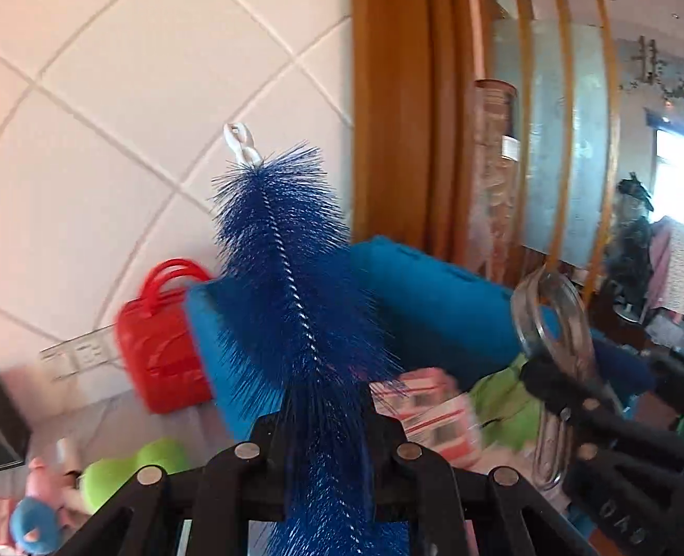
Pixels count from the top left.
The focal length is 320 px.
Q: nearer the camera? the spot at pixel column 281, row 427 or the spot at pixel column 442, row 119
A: The spot at pixel column 281, row 427
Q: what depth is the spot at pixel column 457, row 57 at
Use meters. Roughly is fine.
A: About 0.82 meters
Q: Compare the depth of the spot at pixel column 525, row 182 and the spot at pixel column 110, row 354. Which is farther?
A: The spot at pixel column 525, row 182
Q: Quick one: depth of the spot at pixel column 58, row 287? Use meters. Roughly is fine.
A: About 0.47 meters
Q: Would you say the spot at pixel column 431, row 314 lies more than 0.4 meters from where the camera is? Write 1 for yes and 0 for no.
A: 1
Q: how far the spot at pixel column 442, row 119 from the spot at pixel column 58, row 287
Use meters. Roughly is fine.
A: About 1.06 meters
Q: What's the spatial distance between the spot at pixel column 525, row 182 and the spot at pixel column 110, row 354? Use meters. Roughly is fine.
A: About 1.66 meters
